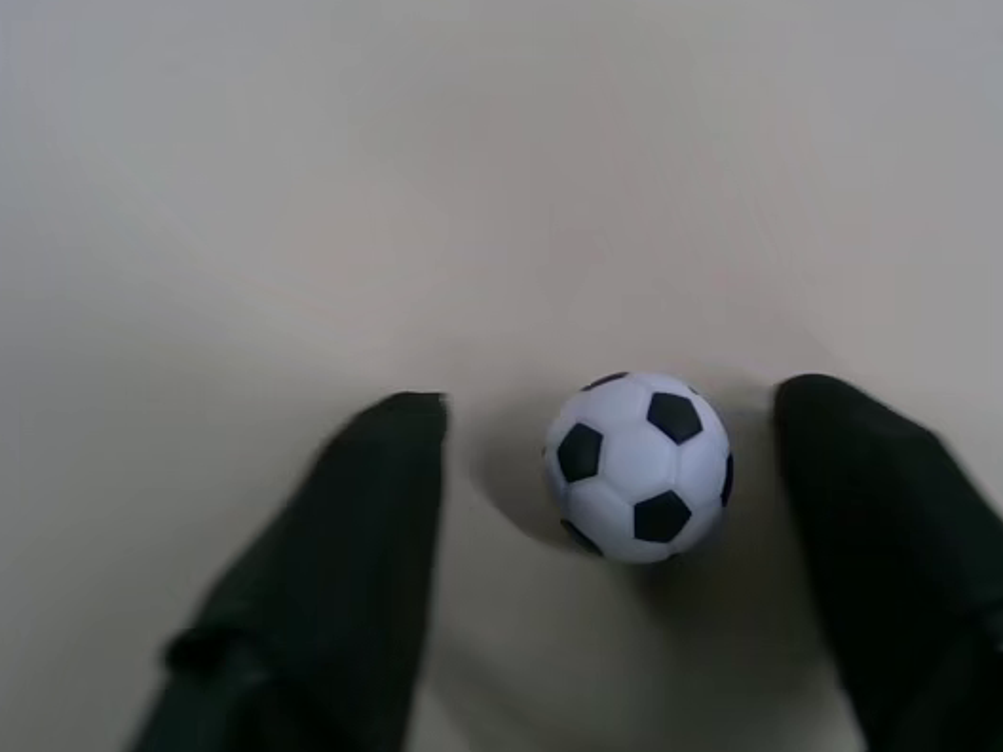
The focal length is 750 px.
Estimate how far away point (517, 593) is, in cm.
9.1
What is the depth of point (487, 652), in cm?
8.7
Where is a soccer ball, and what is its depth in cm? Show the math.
Position in the image: (639, 466)
Opposite edges: (638, 373), (638, 563)
Span in the image = 563 - 373 = 190 px
Physical span ≈ 2.2 cm
Depth = focal length · physical span / span in the image = 750 · 2.2 / 190 = 8.7 cm
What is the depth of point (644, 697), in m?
0.085
